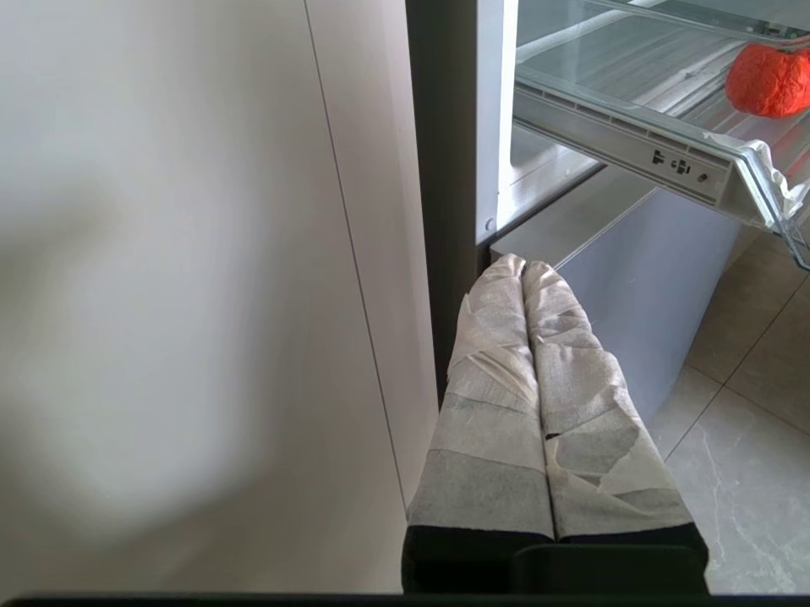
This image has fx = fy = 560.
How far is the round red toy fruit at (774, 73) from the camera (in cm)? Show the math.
True size ≈ 5.4 cm
Opposite edges: (772, 117), (776, 48)
Apparent size = √((776 − 772)² + (117 − 48)²) = 69 px
Depth = focal length × true size ÷ apparent size = 560 × 5.4 ÷ 69 = 43.8 cm
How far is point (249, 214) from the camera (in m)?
0.29
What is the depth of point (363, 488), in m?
0.53
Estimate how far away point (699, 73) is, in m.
0.56
